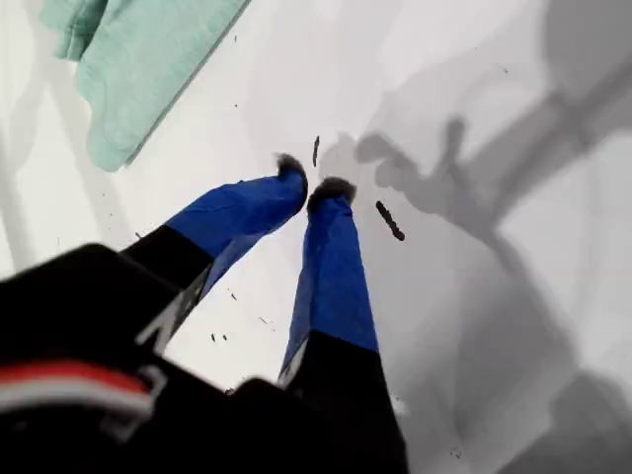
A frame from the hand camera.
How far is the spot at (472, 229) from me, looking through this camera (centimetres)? 13.8 centimetres
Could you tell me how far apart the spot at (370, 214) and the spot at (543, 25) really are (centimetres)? 7.0 centimetres
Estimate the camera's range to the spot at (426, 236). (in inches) 5.8 inches
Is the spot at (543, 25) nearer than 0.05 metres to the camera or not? no
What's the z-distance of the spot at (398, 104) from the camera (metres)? 0.144 metres
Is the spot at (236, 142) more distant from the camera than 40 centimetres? no
